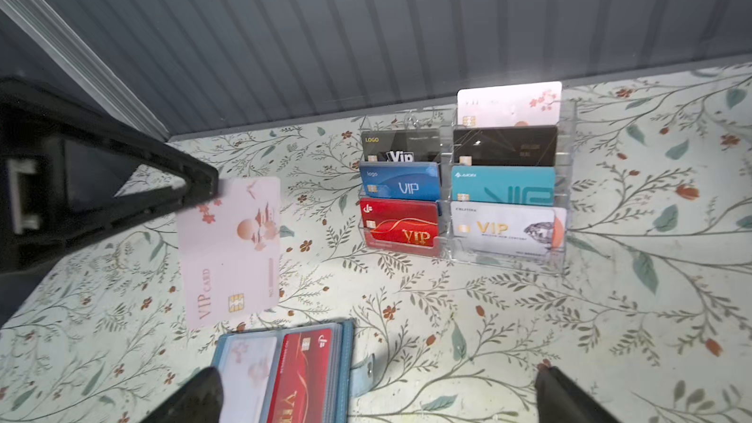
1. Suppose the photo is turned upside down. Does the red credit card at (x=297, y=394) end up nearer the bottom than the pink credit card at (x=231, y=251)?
no
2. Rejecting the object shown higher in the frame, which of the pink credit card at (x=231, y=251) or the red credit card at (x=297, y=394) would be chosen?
the red credit card
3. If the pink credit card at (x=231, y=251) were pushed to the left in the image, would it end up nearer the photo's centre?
no
